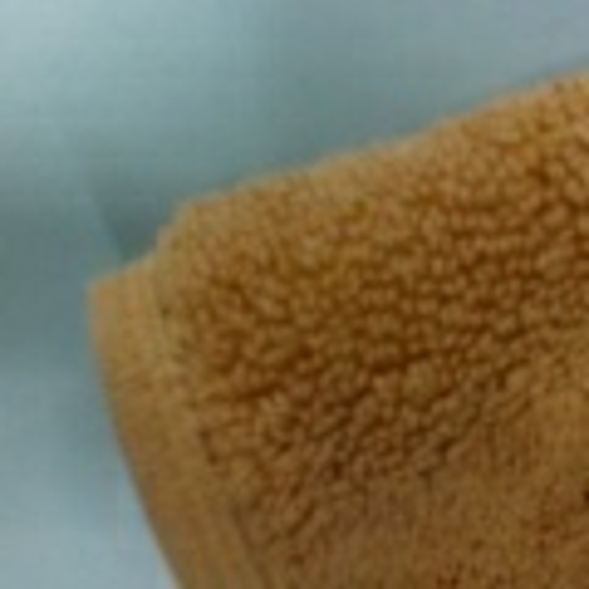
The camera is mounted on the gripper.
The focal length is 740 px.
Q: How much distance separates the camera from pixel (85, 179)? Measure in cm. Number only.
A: 9.4
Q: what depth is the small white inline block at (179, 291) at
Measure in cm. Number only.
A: not in view
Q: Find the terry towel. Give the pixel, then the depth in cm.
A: (380, 395), 6.8 centimeters
